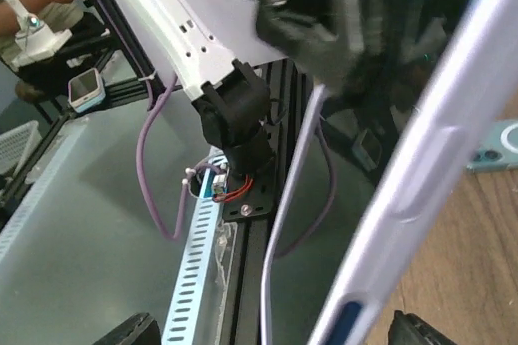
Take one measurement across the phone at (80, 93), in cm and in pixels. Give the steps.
Real size ≈ 9.2 cm
Edge pixels: (68, 100), (102, 82)
Size in the image = √((102 - 68)² + (100 - 82)²) = 38 px
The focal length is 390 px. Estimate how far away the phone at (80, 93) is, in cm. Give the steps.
Depth = focal length × real size / size in the image = 390 × 9.2 / 38 = 94.4 cm
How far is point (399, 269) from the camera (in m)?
0.075
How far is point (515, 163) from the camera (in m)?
0.422
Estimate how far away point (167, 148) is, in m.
0.678
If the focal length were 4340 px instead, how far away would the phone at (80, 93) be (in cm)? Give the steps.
Depth = focal length × real size / size in the image = 4340 × 9.2 / 38 = 1050.7 cm
